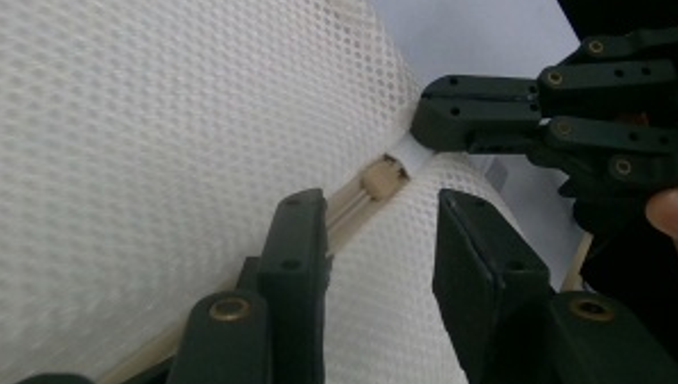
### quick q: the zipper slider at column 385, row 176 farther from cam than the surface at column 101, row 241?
yes

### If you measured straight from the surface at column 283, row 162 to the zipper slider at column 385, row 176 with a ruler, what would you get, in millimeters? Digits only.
38

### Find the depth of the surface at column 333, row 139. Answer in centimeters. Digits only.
15.7

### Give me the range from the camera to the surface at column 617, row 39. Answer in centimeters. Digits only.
18.4

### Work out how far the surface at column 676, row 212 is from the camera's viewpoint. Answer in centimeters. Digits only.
16.3

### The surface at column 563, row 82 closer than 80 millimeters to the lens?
no

